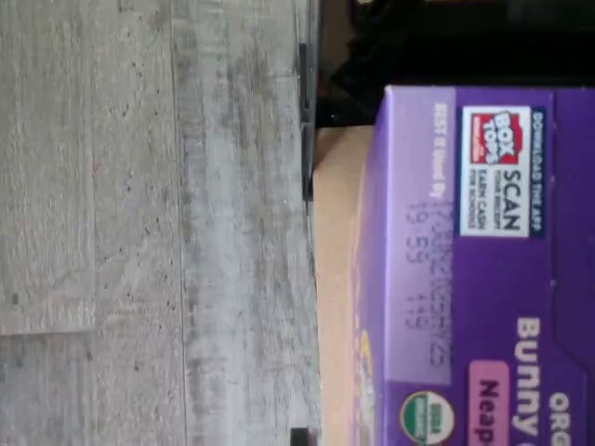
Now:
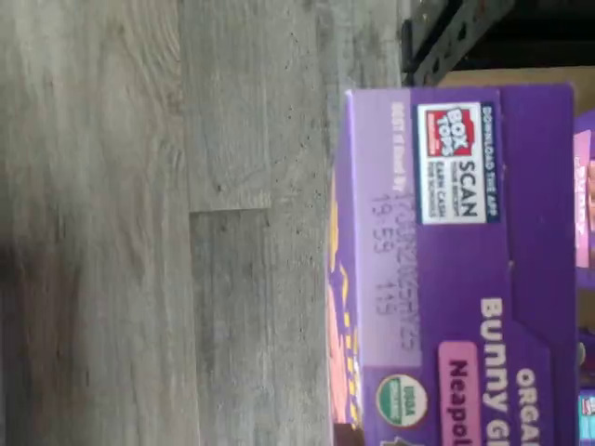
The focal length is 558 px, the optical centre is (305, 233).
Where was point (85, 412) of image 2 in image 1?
out of view
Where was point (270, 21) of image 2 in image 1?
[101, 46]
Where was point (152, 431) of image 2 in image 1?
out of view
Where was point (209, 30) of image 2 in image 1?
[10, 60]
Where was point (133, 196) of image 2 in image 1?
out of view
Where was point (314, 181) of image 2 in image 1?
[165, 287]
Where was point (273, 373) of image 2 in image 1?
out of view
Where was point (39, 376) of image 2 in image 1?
out of view
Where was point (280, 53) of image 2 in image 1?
[115, 93]
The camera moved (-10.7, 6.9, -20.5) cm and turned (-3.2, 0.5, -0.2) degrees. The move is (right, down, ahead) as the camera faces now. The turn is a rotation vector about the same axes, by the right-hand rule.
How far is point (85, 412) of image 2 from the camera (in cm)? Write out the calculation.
Match in image 1: out of view, so can't triangulate
Estimated depth ≈ 57.4 cm
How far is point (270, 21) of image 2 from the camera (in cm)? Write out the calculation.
Match in image 1: (101, 46)
Lens distortion: small
With the camera's turn undone = (101, 46) rotated by (3.2, -0.5, 0.2) degrees = (92, 9)
Parallax in x = 92 − 270 = -178 px
Pixels from centre = 92 − 305 = -213 px
Depth = (focal length × move right − pixels from centre × move ahead) ÷ parallax = (558 × (-10.7) − (-213) × (-20.5)) ÷ (-178) = (-5970.6 − 4366.5) ÷ (-178) = -10337.1 ÷ (-178) = 58.1 cm
